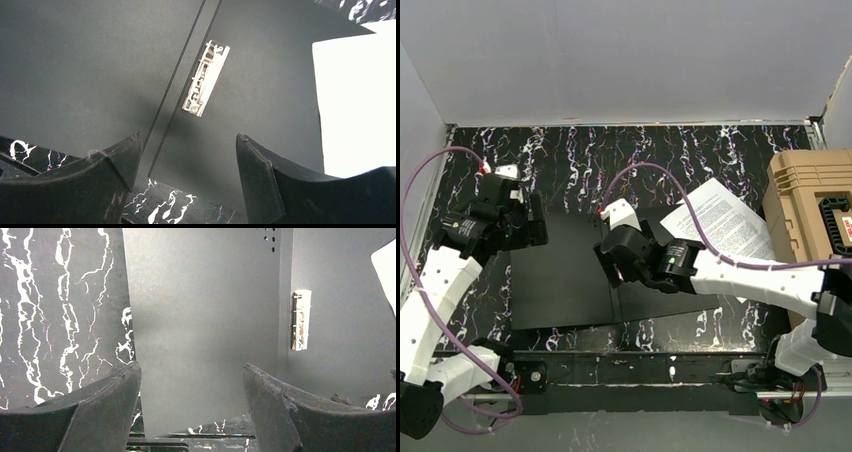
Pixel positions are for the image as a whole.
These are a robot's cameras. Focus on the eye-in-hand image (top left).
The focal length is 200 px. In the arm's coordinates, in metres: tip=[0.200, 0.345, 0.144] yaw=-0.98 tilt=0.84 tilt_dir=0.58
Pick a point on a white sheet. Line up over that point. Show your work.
White sheet: at (355, 102)
Going straight down, the gripper lands at: (190, 124)
Error right in the picture ≈ 0.235 m
Error up in the picture ≈ 0.029 m
Picture right, in the arm's axes = (cos(yaw), sin(yaw)) = (cos(-0.98), sin(-0.98)) = (0.557, -0.830)
Picture up, in the arm's axes = (-sin(yaw), cos(yaw)) = (0.830, 0.557)
Move = error right * picture right + error up * picture up = 0.235 * (0.557, -0.830) + 0.029 * (0.830, 0.557) = (0.155, -0.179) m
New position = tip + move = (0.200, 0.345) + (0.155, -0.179) = (0.355, 0.166) m
Length of the move = sqrt(0.155^2 + (-0.179)^2) = 0.237 m
Lined up to begin with (within 0.02 m)? 0.237 >= 0.02, so no
